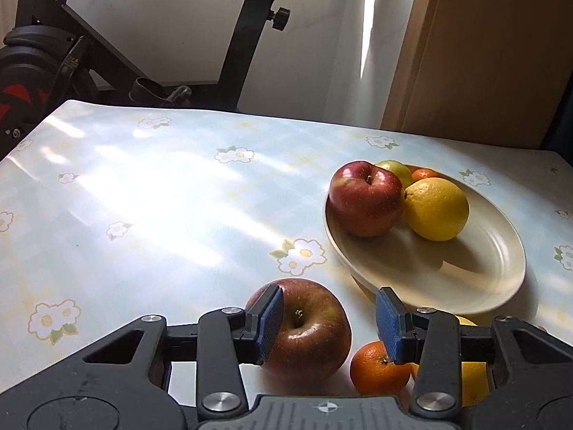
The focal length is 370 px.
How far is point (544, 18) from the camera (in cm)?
46.4
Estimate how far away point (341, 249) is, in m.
0.302
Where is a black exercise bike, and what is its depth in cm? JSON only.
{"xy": [91, 39], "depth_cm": 65.7}
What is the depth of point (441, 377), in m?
0.069
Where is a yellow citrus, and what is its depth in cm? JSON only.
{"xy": [435, 206], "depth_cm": 31.0}
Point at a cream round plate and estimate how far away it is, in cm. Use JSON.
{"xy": [477, 268], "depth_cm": 32.3}
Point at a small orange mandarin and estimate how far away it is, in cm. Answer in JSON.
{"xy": [376, 369], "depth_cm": 20.6}
